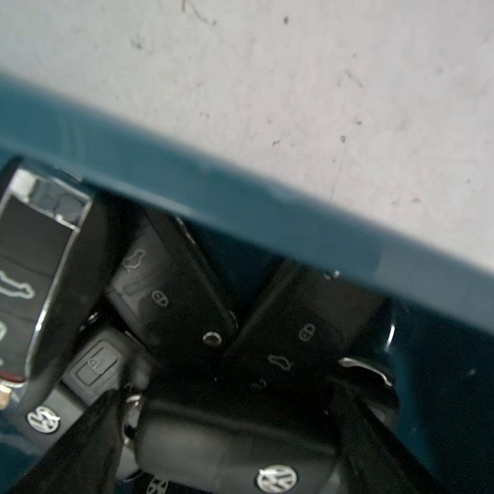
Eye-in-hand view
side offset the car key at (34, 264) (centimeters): left 4
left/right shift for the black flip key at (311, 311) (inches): right 1
